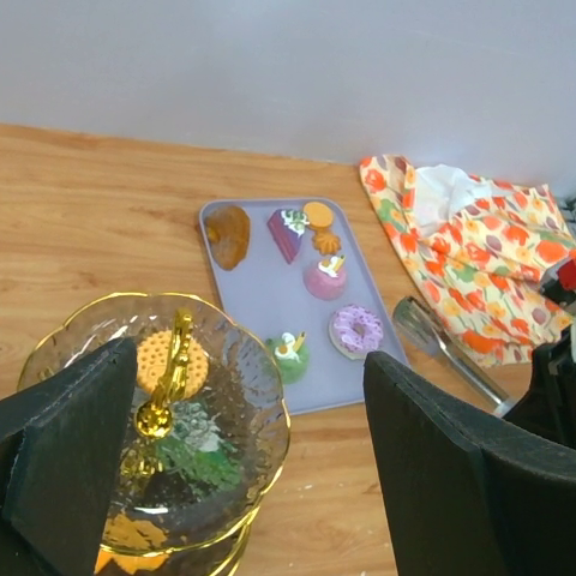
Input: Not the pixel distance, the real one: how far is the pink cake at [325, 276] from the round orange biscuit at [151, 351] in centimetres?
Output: about 37.7 centimeters
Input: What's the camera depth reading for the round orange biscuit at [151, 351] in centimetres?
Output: about 33.0 centimeters
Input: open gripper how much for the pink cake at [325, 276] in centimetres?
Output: about 5.4 centimeters
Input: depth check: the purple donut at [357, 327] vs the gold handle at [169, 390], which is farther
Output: the purple donut
